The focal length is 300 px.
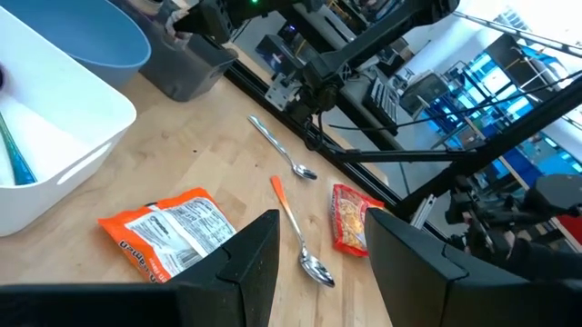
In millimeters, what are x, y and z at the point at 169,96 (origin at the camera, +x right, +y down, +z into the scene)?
(-189, -107, 449)

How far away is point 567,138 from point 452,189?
15.700ft

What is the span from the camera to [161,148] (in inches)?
14.93

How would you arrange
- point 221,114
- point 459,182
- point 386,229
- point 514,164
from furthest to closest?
point 514,164 > point 459,182 > point 221,114 > point 386,229

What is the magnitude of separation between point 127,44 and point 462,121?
4.896m

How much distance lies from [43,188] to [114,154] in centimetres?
13.6

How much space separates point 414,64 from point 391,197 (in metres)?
4.488

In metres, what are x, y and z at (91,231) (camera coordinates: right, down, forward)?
(-0.183, 0.059, 0.264)

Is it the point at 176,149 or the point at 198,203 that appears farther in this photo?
the point at 176,149

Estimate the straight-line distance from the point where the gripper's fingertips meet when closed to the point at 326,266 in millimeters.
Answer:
365

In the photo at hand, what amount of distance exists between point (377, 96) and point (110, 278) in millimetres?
947

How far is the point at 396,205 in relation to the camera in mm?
741

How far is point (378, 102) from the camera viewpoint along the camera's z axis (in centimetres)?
96.4

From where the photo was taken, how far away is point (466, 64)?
424.6cm

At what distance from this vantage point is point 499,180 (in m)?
4.172

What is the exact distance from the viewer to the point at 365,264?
517 millimetres

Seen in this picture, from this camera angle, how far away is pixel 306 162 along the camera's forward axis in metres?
0.613

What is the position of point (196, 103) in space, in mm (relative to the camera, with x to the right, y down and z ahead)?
(-161, -106, 491)

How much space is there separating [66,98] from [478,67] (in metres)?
5.022

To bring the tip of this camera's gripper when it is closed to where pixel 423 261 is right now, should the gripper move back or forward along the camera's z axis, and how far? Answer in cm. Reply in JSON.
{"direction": "back", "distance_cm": 4.3}

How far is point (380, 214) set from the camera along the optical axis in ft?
0.321

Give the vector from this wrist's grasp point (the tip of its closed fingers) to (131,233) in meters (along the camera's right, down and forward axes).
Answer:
(-0.156, 0.042, 0.154)

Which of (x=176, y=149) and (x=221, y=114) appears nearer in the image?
(x=176, y=149)

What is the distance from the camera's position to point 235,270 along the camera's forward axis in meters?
0.063

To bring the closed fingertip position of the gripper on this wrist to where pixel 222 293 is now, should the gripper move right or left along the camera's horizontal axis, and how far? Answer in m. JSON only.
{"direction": "left", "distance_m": 0.022}

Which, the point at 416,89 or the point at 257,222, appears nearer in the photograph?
the point at 257,222

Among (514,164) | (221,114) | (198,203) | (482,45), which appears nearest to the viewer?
(198,203)
